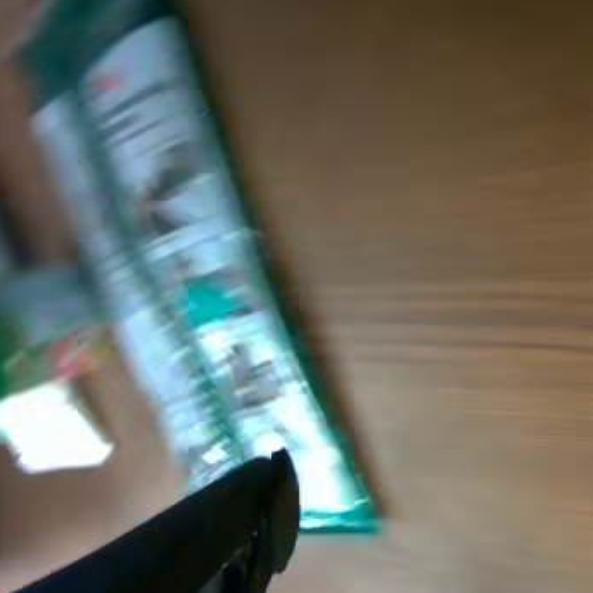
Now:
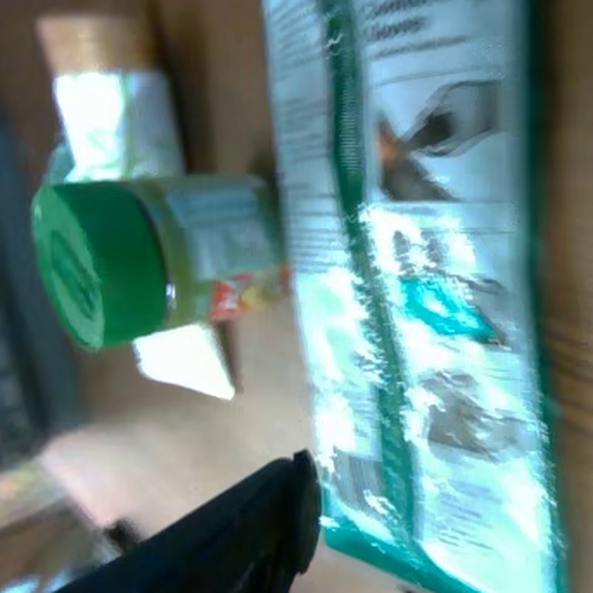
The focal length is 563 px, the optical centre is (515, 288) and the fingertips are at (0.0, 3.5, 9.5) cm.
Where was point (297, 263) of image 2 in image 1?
[115, 312]
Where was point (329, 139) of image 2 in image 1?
[104, 212]
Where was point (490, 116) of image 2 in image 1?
[193, 164]
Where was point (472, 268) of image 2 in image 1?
[219, 263]
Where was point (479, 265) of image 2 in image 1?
[222, 259]
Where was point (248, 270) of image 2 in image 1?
[75, 329]
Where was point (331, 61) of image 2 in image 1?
[88, 158]
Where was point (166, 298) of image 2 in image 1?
[9, 367]
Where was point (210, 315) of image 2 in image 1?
[51, 371]
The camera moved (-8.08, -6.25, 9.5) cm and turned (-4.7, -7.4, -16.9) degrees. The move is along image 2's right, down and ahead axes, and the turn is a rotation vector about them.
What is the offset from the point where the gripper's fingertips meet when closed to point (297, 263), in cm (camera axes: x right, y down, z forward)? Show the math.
In image 1: (115, 312)
Lens distortion: small
Without the rotation = (115, 312) rotated by (4.7, 7.4, 16.9) degrees = (228, 167)
Disparity in y = 167 - 263 = -96 px
Pixels from centre = 167 - 288 = -121 px
Depth = (focal length × move down - pixels from centre × move ahead) / disparity = (563 × (-6.25) - (-121) × 9.5) / (-96) = (-3518.75 - (-1149.5)) / (-96) = -2369.25 / (-96) = 24.7 cm
Right of the camera = (x - centre x) × depth / focal length = (297 - 515) × 24.7 / 563 = -9.6 cm
Down from the camera = (y - centre y) × depth / focal length = (263 - 288) × 24.7 / 563 = -1.1 cm
From the fingertips = (right, down, depth) - fingertips = (-9.6, -1.1, 24.7) - (0.0, 3.5, 9.5) = (-9.6, -4.6, 15.2) cm
Between the fingers? no
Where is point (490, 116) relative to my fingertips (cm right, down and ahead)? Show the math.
In image 1: (193, 164)
Lens distortion: small
Without the rotation = (193, 164) rotated by (4.7, 7.4, 16.9) degrees = (329, 48)
Disparity in x = 329 - 490 = -161 px
Pixels from centre = 329 - 515 = -186 px
Depth = (focal length × move right - pixels from centre × move ahead) / disparity = (563 × (-8.08) - (-186) × 9.5) / (-161) = (-4549.04 - (-1767)) / (-161) = -2782.04 / (-161) = 17.3 cm
Right of the camera = (x - centre x) × depth / focal length = (490 - 515) × 17.3 / 563 = -0.8 cm
Down from the camera = (y - centre y) × depth / focal length = (116 - 288) × 17.3 / 563 = -5.3 cm
From the fingertips = (right, down, depth) - fingertips = (-0.8, -5.3, 17.3) - (0.0, 3.5, 9.5) = (-0.8, -8.8, 7.8) cm
Between the fingers? no
